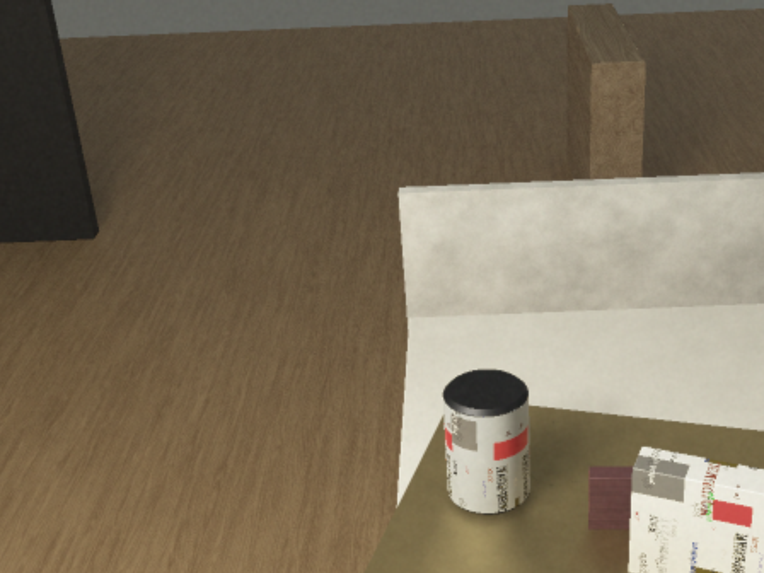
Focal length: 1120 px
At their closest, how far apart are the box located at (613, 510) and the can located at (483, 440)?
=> 6 centimetres
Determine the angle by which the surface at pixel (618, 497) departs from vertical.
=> 0 degrees
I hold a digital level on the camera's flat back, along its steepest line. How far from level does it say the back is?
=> 64 degrees
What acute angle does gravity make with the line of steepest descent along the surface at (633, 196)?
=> 0 degrees
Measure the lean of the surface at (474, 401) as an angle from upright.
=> 88 degrees
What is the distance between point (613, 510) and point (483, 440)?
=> 13 centimetres
